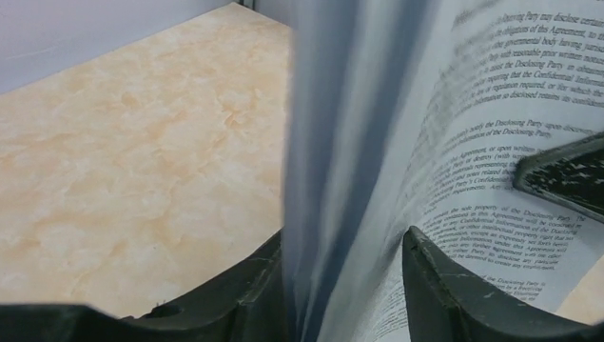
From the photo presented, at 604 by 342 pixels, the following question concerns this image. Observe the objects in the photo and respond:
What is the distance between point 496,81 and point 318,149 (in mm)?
87

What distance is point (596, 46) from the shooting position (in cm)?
14.3

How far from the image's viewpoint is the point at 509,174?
0.17 m

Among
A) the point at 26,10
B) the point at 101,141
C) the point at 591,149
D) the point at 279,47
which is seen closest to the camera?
the point at 591,149

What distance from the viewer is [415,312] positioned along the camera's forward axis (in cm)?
10.0

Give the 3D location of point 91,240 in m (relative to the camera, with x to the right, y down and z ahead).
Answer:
(-0.152, 0.051, 0.317)

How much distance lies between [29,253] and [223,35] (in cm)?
36.8

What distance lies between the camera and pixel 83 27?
1.587ft

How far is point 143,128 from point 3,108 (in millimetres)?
120

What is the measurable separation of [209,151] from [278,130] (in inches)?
3.09

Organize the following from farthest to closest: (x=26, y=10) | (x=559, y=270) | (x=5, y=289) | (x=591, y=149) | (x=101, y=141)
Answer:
(x=26, y=10)
(x=101, y=141)
(x=5, y=289)
(x=559, y=270)
(x=591, y=149)

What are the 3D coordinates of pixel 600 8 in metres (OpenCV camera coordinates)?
(0.107, -0.058, 0.136)

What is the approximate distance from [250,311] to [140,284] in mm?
250

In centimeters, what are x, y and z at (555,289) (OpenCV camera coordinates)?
(13.7, 6.4, 20.5)

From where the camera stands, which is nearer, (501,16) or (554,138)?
(501,16)

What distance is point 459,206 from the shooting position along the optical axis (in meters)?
0.18

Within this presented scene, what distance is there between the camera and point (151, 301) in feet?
0.95

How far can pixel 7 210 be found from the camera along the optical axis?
326 mm

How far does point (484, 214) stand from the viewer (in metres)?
0.18

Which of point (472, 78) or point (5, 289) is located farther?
point (5, 289)

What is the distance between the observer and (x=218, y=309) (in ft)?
0.25

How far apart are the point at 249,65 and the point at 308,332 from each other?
1.472 feet

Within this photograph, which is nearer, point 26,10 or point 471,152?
point 471,152
